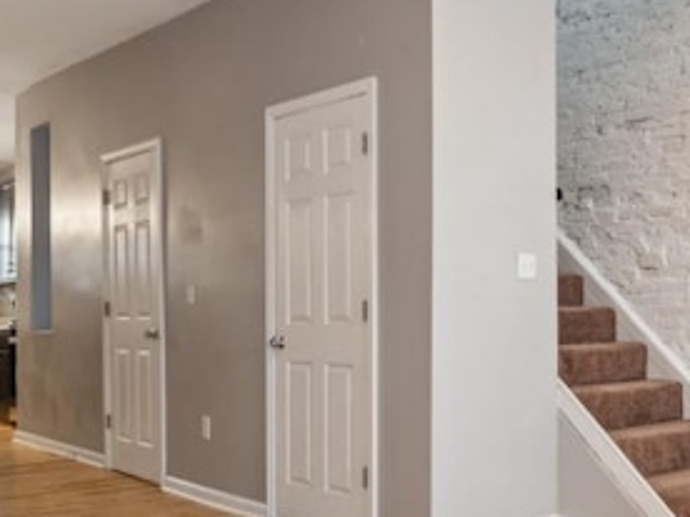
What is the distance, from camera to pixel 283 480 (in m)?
4.91

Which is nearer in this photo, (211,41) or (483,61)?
(483,61)

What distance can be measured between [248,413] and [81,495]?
129 centimetres

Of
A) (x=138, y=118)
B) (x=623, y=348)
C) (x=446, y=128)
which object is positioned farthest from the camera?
(x=138, y=118)

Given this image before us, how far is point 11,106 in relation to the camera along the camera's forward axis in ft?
28.5

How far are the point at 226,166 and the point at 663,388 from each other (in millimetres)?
2657

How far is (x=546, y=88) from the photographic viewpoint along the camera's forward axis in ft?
14.7

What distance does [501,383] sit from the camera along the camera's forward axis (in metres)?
4.25

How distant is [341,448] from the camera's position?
4514 mm

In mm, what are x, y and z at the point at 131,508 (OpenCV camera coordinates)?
(-1131, 1345, 5418)

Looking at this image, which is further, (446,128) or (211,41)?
(211,41)

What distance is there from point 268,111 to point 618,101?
2014mm

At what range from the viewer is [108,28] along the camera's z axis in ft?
20.9

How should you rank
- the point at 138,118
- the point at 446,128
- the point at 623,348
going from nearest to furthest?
the point at 446,128
the point at 623,348
the point at 138,118

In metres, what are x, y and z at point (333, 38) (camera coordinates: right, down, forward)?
(-0.04, -1.04, 4.70)

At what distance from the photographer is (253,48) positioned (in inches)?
209

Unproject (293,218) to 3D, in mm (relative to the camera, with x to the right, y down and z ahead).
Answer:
(-242, -196, 4901)

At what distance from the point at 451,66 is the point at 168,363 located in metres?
2.80

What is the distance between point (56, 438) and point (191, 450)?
2.24 metres

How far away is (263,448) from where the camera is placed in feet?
16.7

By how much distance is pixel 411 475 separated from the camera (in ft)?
13.5

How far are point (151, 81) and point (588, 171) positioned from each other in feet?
9.11

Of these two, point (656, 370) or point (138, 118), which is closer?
point (656, 370)
